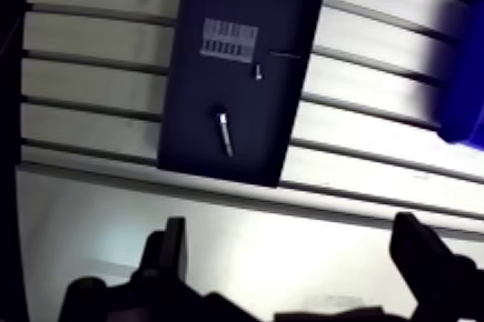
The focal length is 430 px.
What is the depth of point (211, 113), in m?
0.425
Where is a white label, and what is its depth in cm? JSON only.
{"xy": [231, 39], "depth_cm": 39.2}
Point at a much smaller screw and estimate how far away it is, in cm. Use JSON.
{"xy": [258, 71], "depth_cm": 40.1}
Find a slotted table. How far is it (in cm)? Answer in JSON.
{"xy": [81, 87], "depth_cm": 41.9}
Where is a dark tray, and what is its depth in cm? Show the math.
Pixel: (191, 108)
Opposite edges: (171, 61), (302, 84)
Apparent size = √((302 - 171)² + (84 - 61)²) = 133 px
True size ≈ 12.7 cm
Distance from the camera = focal length × true size / apparent size = 430 × 12.7 / 133 = 41.1 cm
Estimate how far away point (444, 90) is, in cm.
41.5
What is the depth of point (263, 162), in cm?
44.6
